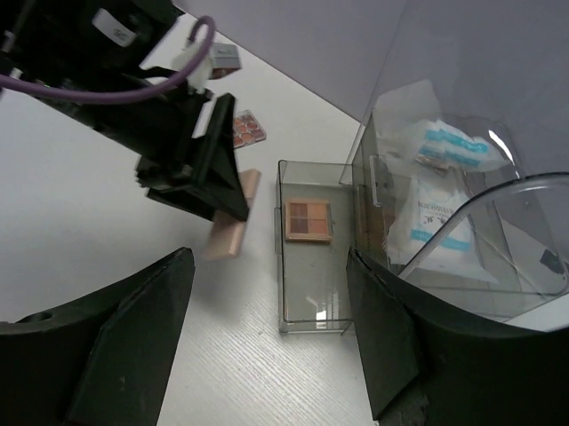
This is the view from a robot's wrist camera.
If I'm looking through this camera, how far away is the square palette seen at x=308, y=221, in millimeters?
roughly 520 mm

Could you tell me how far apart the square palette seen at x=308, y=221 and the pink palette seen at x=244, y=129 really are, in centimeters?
roughly 21.5 cm

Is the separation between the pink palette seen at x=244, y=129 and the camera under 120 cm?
yes

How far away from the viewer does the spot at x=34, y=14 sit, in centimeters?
roughly 20.8 cm

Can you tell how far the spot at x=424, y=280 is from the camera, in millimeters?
roughly 313 mm

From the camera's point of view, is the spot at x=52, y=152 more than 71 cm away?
no

